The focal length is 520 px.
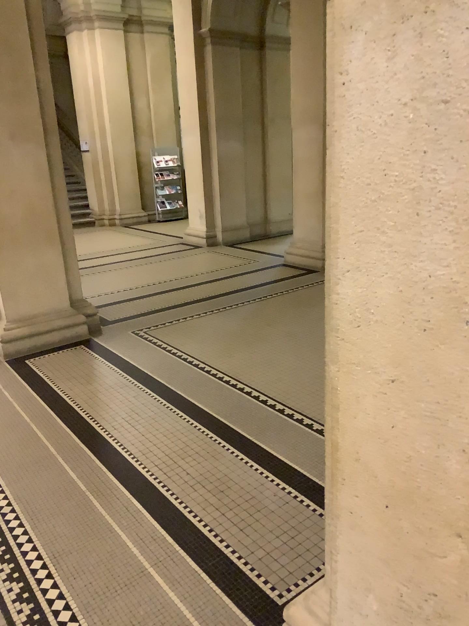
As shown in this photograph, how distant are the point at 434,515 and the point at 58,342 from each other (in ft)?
12.9

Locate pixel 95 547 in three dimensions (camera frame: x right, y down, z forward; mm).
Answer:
(-572, 998, 2145)

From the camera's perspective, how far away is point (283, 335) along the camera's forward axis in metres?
4.35

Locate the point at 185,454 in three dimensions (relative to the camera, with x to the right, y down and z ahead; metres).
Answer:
(-0.26, 0.79, 2.77)

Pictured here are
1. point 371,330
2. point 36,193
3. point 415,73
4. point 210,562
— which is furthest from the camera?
point 36,193

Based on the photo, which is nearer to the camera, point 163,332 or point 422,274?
point 422,274

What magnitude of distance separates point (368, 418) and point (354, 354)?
0.43 ft

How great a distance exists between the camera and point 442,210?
806mm

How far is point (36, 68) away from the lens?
408cm

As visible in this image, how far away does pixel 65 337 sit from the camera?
4.45 metres

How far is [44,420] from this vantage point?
320 centimetres

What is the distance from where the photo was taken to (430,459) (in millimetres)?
932

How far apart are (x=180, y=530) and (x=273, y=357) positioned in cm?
189

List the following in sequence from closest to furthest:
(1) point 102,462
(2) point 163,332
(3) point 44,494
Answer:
1. (3) point 44,494
2. (1) point 102,462
3. (2) point 163,332

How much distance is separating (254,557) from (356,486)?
3.73ft

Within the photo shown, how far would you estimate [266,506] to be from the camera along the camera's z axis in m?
2.34

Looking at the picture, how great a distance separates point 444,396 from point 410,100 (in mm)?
485

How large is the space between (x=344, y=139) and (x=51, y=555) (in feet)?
6.59

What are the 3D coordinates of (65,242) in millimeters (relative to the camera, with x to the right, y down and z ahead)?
(-1451, -554, 4492)

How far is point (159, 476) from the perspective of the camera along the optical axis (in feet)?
8.50

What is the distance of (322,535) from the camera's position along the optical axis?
2.11 meters

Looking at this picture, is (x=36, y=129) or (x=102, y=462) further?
(x=36, y=129)

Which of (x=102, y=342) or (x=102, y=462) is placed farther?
(x=102, y=342)
